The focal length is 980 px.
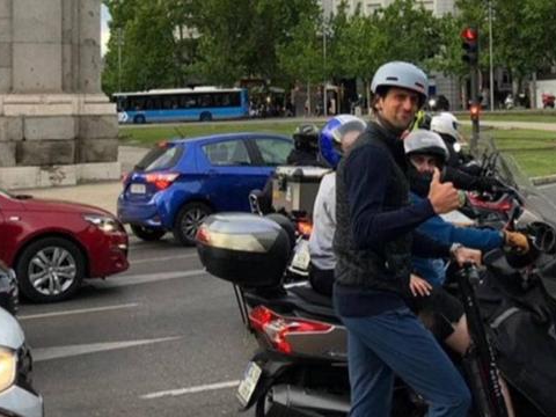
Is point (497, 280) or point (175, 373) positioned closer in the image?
point (497, 280)

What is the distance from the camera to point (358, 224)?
12.1ft

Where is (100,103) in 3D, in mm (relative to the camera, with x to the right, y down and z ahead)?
(-4122, -2431, 22803)

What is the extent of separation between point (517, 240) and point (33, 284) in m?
6.70

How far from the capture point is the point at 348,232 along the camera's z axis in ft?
12.5

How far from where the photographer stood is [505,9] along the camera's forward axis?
78.4 metres

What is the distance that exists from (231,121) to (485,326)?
68.3 m

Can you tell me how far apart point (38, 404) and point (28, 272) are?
519cm

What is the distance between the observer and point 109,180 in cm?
2313

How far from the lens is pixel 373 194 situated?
3.67 metres

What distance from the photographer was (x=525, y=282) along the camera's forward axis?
15.4 ft

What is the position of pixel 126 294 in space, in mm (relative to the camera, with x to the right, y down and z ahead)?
(-1584, 905, 10303)

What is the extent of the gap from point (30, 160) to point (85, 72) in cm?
256

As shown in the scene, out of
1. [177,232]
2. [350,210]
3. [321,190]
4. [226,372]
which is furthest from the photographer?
[177,232]

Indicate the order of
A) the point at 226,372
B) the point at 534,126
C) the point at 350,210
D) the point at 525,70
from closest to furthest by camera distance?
the point at 350,210
the point at 226,372
the point at 534,126
the point at 525,70

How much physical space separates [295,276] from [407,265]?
261 cm

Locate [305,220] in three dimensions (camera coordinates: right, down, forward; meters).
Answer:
(0.22, 0.10, 8.00)

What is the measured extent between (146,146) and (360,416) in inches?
1291

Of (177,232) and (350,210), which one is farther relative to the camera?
(177,232)

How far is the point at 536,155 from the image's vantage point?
88.6 feet

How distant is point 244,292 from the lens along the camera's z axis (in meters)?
5.15

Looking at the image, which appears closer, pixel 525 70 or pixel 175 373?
pixel 175 373

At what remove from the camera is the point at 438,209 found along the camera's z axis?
3572mm
